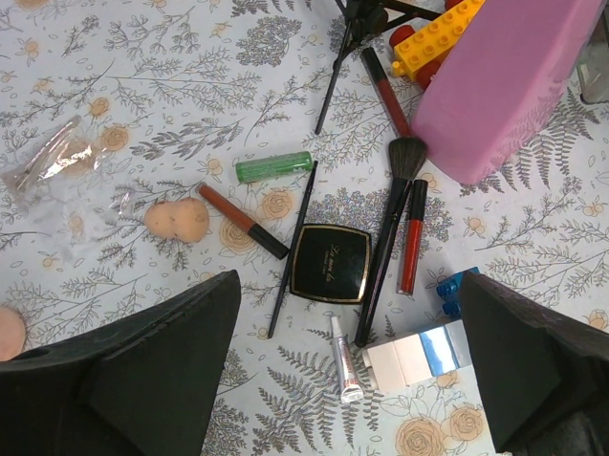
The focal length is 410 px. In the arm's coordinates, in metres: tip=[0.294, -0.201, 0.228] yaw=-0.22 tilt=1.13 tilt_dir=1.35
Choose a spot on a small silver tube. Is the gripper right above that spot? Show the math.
Small silver tube: at (345, 360)
Going straight down, the gripper lands at: (351, 314)
Error right in the image ≈ -0.005 m
Error up in the image ≈ -0.039 m
Image right, in the arm's axes = (cos(yaw), sin(yaw)) = (cos(-0.22), sin(-0.22)) = (0.976, -0.218)
Image up, in the arm's axes = (-sin(yaw), cos(yaw)) = (0.218, 0.976)
Move = error right × image right + error up × image up = -0.005 × (0.976, -0.218) + (-0.039) × (0.218, 0.976) = (-0.013, -0.037) m
New position = tip + move = (0.294, -0.201) + (-0.013, -0.037) = (0.281, -0.238) m
Length of the move = √((-0.013)² + (-0.037)²) = 0.039 m
Lined up (within 0.02 m)? 0.039 ≥ 0.02, so no
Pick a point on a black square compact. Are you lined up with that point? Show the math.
Black square compact: at (331, 262)
Going straight down, the gripper lands at: (351, 314)
Error right in the image ≈ -0.017 m
Error up in the image ≈ 0.042 m
Image right, in the arm's axes = (cos(yaw), sin(yaw)) = (cos(-0.22), sin(-0.22)) = (0.976, -0.218)
Image up, in the arm's axes = (-sin(yaw), cos(yaw)) = (0.218, 0.976)
Move = error right × image right + error up × image up = -0.017 × (0.976, -0.218) + 0.042 × (0.218, 0.976) = (-0.007, 0.045) m
New position = tip + move = (0.294, -0.201) + (-0.007, 0.045) = (0.287, -0.156) m
Length of the move = √((-0.007)² + 0.045²) = 0.046 m
Lined up (within 0.02 m)? 0.046 ≥ 0.02, so no
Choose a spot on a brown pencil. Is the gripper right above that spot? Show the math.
Brown pencil: at (242, 222)
Going straight down, the gripper lands at: (351, 314)
Error right in the image ≈ -0.097 m
Error up in the image ≈ 0.080 m
Image right, in the arm's axes = (cos(yaw), sin(yaw)) = (cos(-0.22), sin(-0.22)) = (0.976, -0.218)
Image up, in the arm's axes = (-sin(yaw), cos(yaw)) = (0.218, 0.976)
Move = error right × image right + error up × image up = -0.097 × (0.976, -0.218) + 0.080 × (0.218, 0.976) = (-0.077, 0.099) m
New position = tip + move = (0.294, -0.201) + (-0.077, 0.099) = (0.217, -0.102) m
Length of the move = √((-0.077)² + 0.099²) = 0.125 m
Lined up (within 0.02 m)? 0.125 ≥ 0.02, so no
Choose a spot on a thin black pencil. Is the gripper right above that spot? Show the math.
Thin black pencil: at (292, 250)
Going straight down, the gripper lands at: (351, 314)
Error right in the image ≈ -0.052 m
Error up in the image ≈ 0.054 m
Image right, in the arm's axes = (cos(yaw), sin(yaw)) = (cos(-0.22), sin(-0.22)) = (0.976, -0.218)
Image up, in the arm's axes = (-sin(yaw), cos(yaw)) = (0.218, 0.976)
Move = error right × image right + error up × image up = -0.052 × (0.976, -0.218) + 0.054 × (0.218, 0.976) = (-0.039, 0.064) m
New position = tip + move = (0.294, -0.201) + (-0.039, 0.064) = (0.255, -0.137) m
Length of the move = √((-0.039)² + 0.064²) = 0.075 m
Lined up (within 0.02 m)? 0.075 ≥ 0.02, so no
